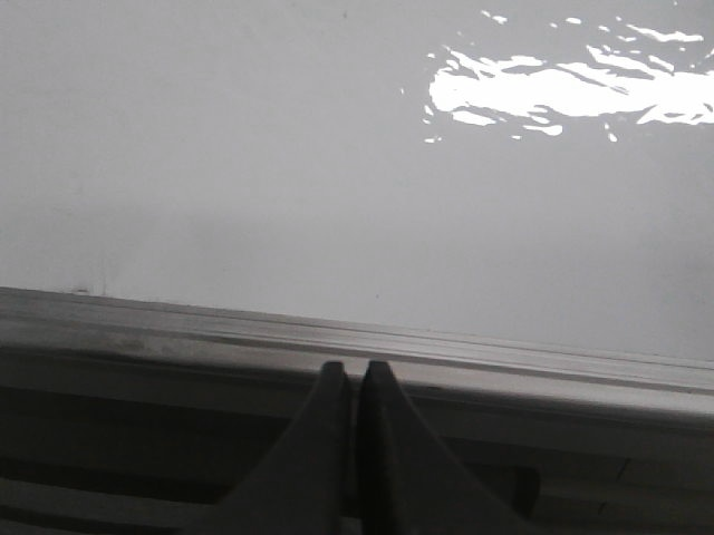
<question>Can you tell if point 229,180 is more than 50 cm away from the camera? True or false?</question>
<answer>false</answer>
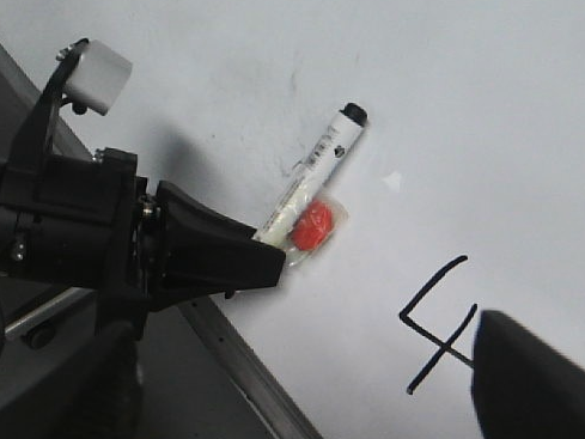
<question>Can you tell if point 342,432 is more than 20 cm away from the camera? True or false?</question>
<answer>true</answer>
